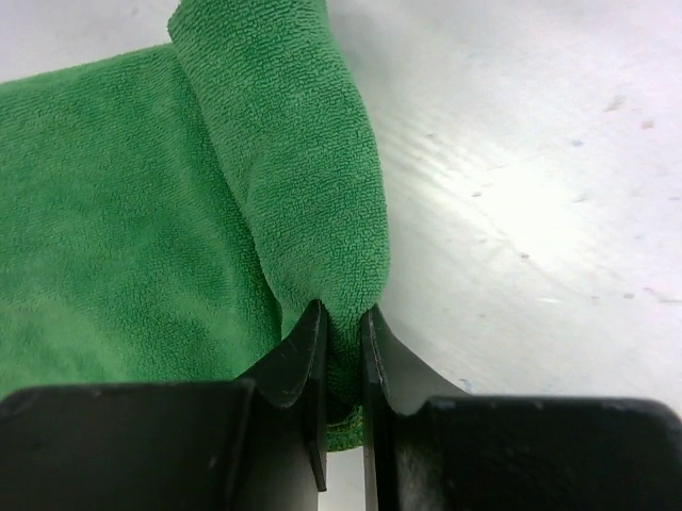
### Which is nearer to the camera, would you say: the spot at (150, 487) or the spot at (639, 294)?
The spot at (150, 487).

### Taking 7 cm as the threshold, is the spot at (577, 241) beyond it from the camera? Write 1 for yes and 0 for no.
1

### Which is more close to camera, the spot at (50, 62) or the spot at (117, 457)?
The spot at (117, 457).

